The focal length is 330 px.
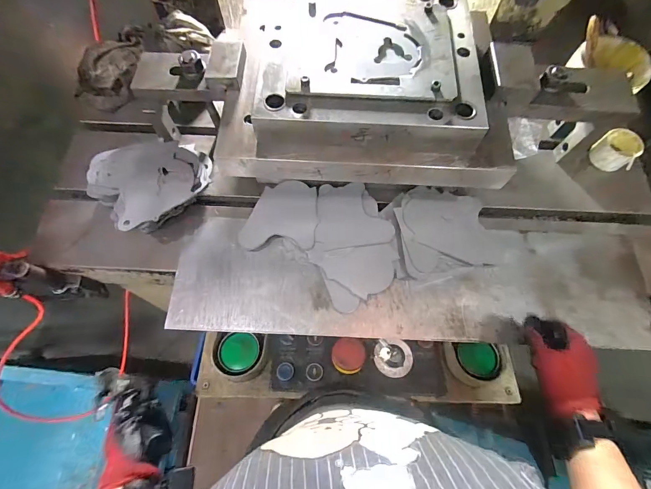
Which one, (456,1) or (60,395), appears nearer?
(456,1)

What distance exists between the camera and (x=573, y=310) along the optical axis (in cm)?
55.7

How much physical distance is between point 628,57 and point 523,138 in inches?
12.20

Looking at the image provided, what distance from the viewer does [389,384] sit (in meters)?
0.576

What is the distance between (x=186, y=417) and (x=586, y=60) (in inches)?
61.55

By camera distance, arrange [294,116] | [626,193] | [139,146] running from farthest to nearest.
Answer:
1. [626,193]
2. [139,146]
3. [294,116]

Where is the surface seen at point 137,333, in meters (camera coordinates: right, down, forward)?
(-0.710, 0.335, 1.252)

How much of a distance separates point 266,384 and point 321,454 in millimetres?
345

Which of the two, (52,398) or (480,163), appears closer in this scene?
(480,163)

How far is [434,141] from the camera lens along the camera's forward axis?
1.543 ft

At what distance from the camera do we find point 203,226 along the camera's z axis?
0.595 meters

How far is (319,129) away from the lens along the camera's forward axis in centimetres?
46.7

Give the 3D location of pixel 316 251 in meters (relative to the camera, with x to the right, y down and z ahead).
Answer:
(-0.016, 0.012, 0.565)

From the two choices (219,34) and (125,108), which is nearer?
(125,108)

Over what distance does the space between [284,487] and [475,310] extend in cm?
43.0

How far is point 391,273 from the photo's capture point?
0.547 meters

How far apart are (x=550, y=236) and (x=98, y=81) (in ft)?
3.100

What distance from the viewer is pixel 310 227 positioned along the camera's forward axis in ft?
1.898

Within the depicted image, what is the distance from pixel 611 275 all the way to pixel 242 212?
0.663 m

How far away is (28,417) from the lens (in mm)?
1075

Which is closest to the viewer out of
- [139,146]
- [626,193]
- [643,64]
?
[139,146]

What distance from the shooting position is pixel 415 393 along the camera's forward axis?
0.572 meters

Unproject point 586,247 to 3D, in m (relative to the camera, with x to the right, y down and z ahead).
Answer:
(0.465, 0.006, 0.589)
